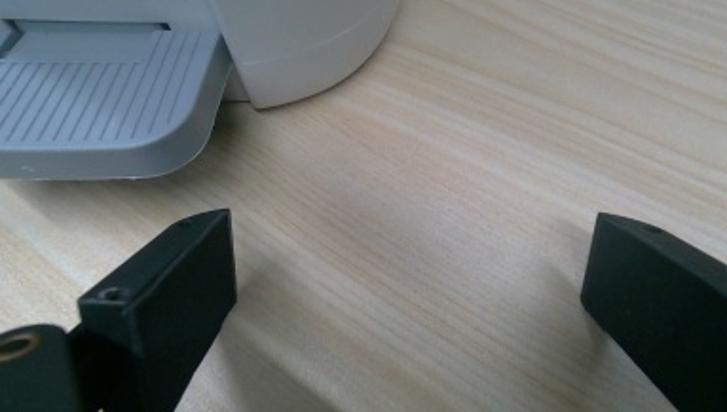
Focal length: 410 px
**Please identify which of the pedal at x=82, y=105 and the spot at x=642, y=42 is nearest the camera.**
the pedal at x=82, y=105

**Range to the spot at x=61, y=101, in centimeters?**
9.1 centimeters

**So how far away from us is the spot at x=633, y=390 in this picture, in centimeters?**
9.1 centimeters

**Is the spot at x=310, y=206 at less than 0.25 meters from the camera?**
yes

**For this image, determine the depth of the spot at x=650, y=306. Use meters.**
0.071 meters

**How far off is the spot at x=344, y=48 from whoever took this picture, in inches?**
4.7 inches

